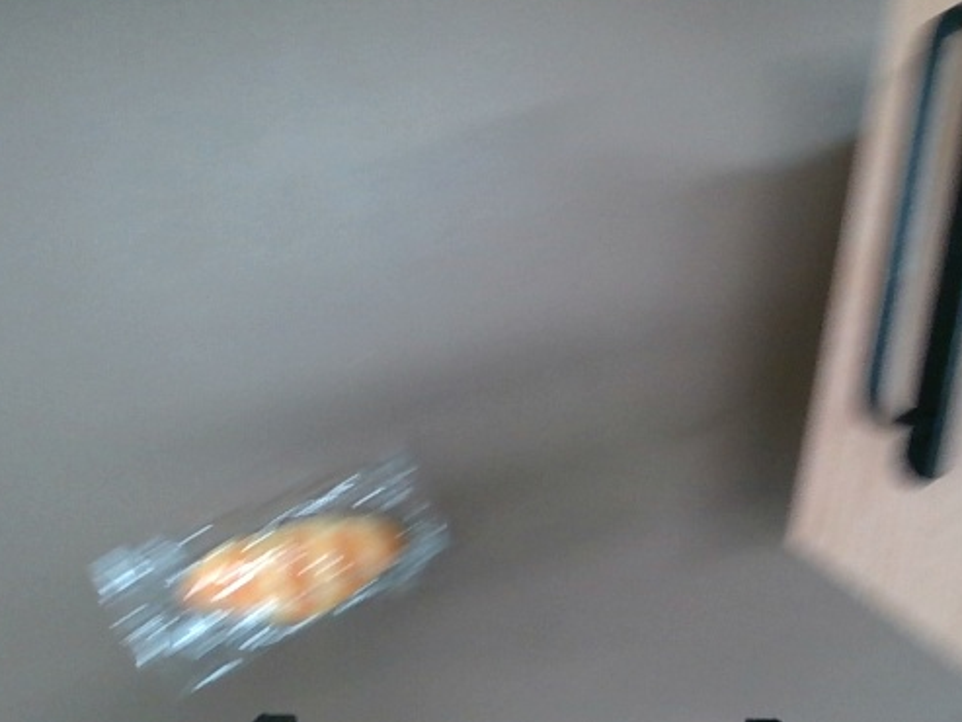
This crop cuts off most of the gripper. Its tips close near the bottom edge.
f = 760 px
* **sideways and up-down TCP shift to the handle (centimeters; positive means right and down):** (16, -12)
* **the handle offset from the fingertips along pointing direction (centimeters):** 15
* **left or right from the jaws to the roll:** left
